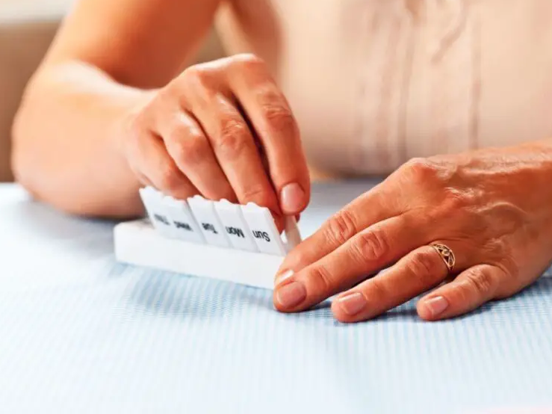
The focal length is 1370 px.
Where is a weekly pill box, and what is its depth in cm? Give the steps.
Pixel: (206, 238)
Opposite edges: (114, 229), (299, 241)
Apparent span = sqrt((299 - 114)^2 + (241 - 229)^2) = 185 px
True span ≈ 10.3 cm
Depth = focal length * true span / apparent span = 1370 * 10.3 / 185 = 76.3 cm
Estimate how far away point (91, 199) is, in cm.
92.4
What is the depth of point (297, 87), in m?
1.060
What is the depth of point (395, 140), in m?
1.032
